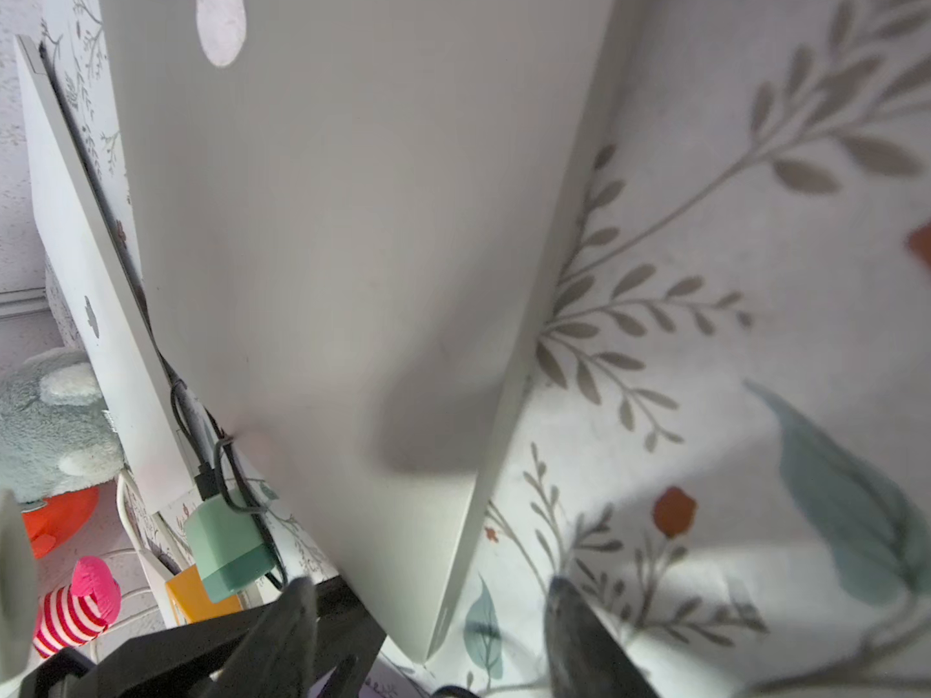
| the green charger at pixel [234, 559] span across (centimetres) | 3.9 |
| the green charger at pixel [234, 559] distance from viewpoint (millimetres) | 224 |
